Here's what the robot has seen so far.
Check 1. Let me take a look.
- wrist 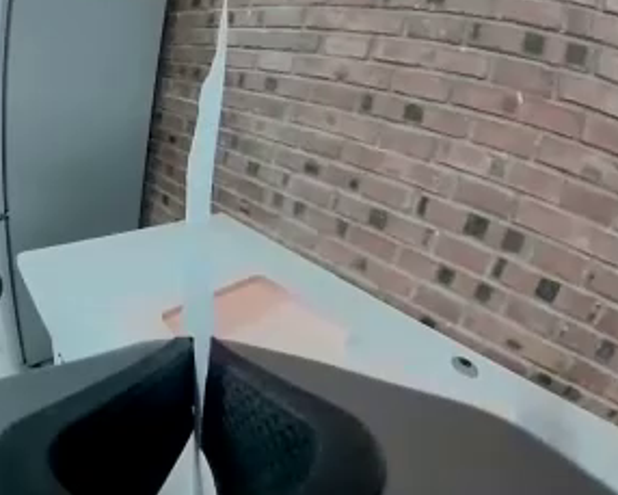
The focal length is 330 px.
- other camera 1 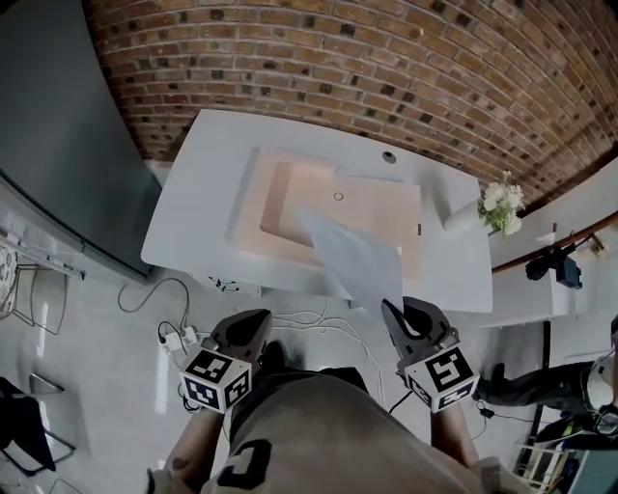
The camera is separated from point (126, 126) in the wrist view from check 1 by 35 in.
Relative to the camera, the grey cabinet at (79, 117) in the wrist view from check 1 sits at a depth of 29 in.
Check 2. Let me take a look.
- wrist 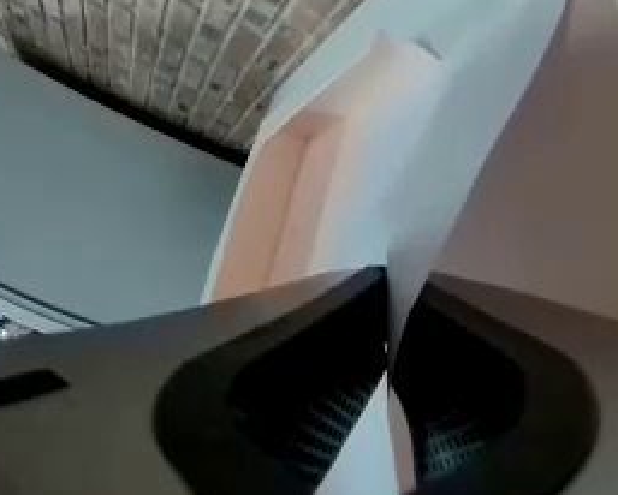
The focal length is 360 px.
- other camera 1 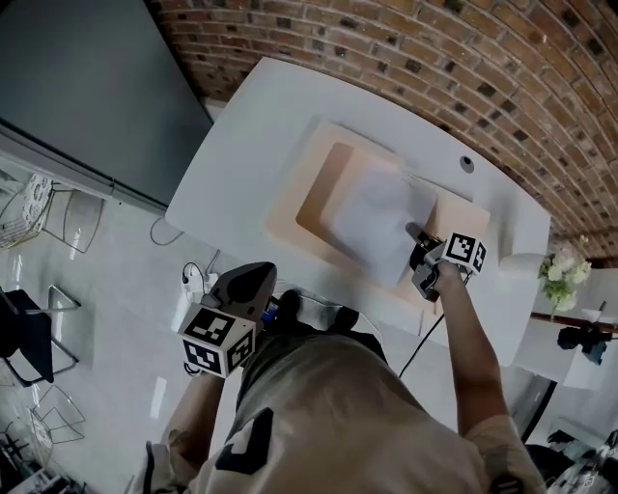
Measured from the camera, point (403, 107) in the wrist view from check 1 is 27 in away.
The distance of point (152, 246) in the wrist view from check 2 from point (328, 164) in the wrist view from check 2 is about 28 in.
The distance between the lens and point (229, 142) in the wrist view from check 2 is 43 in.
